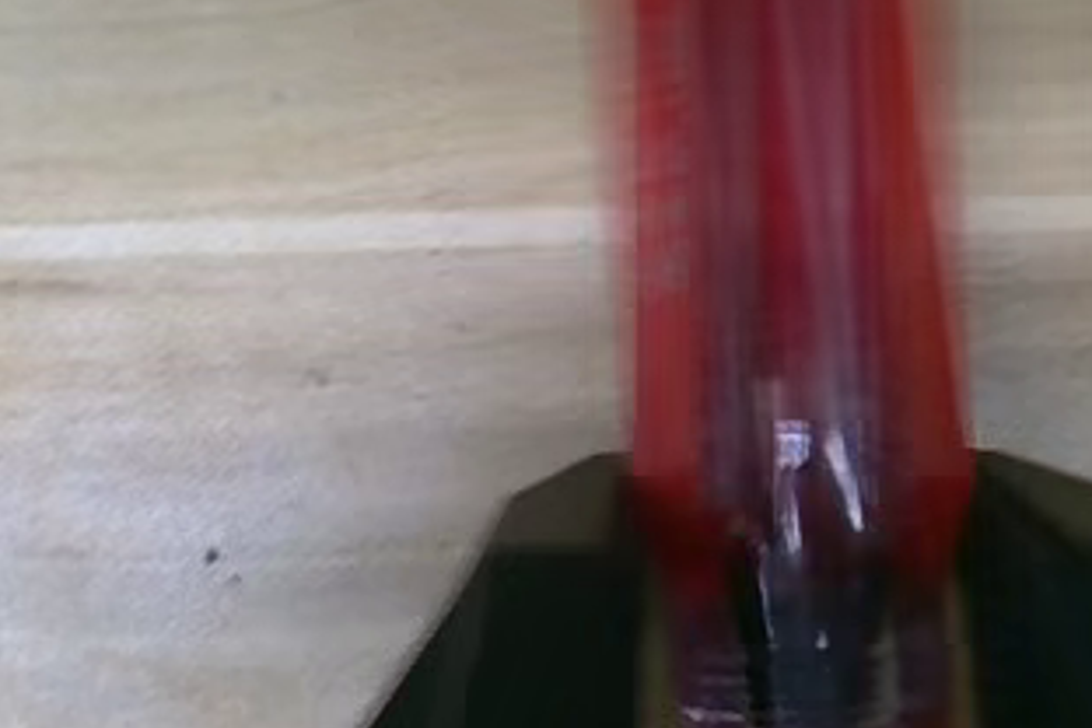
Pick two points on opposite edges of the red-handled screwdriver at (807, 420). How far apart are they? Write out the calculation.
Physical size ≈ 2.2 cm
Endpoints: (636, 427), (957, 414)
Apparent size = √((957 − 636)² + (427 − 414)²) = 321 px
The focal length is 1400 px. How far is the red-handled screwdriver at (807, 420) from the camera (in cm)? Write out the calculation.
Depth = focal length × physical size ÷ apparent size = 1400 × 2.2 ÷ 321 = 9.6 cm
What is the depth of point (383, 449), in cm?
10.8
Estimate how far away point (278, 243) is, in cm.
11.1
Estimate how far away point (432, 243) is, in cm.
11.1
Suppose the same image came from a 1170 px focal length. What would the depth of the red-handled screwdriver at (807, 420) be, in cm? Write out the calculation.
Depth = focal length × physical size ÷ apparent size = 1170 × 2.2 ÷ 321 = 8.0 cm
